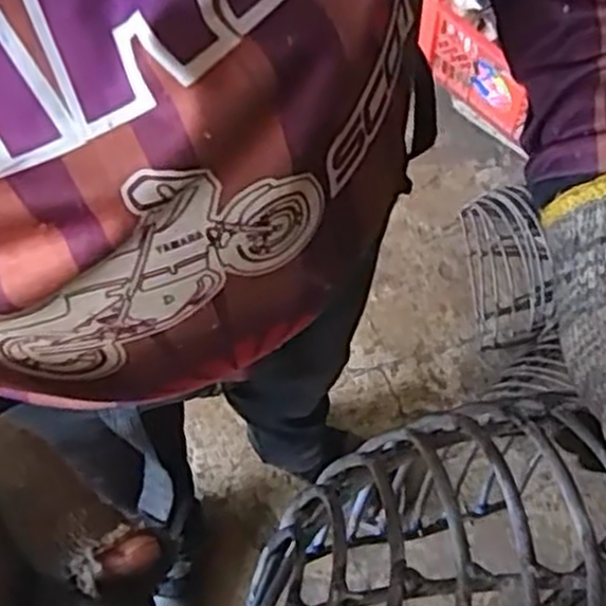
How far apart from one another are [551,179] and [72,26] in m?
0.188

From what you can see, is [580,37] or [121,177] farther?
[580,37]

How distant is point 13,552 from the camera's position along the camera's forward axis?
24.0 centimetres

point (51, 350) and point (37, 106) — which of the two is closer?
point (37, 106)

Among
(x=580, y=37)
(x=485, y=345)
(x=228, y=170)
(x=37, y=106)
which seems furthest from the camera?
(x=485, y=345)

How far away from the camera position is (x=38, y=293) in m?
0.241

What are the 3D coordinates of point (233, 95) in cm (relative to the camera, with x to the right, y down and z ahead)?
(-1.8, -5.5, 22.4)

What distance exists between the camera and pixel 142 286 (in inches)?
10.20

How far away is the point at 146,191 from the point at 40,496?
0.098 meters

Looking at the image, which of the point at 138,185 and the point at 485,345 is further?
the point at 485,345

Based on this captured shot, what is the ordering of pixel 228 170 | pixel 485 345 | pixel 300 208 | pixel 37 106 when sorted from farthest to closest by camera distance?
pixel 485 345 → pixel 300 208 → pixel 228 170 → pixel 37 106

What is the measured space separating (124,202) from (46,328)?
0.204ft

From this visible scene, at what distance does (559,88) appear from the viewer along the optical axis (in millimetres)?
310

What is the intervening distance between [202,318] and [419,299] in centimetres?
106.7

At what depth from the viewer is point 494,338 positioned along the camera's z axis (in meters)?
1.245

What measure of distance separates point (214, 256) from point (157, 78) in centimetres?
6.1

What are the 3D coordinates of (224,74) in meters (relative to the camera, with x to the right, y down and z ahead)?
(-0.020, -0.060, 0.222)

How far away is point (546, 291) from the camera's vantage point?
47.31 inches

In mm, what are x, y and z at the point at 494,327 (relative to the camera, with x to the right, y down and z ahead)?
(298, 38, 1234)

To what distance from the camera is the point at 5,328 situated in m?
0.259

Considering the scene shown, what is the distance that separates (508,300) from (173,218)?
1045 mm

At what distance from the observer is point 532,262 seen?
121.8 centimetres

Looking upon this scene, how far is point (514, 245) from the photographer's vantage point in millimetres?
1226
